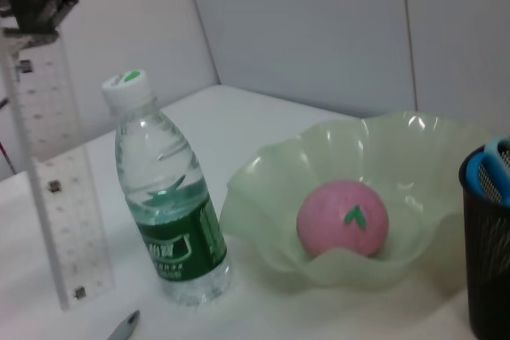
Rotate the picture so its left edge becomes the top. Is the peach now below or above the bottle at (167, 202)? Answer in JSON. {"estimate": "below"}
From the viewpoint of someone facing the lens, which side is the peach on when compared to the bottle at (167, 202), left or right? Answer in JSON. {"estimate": "left"}
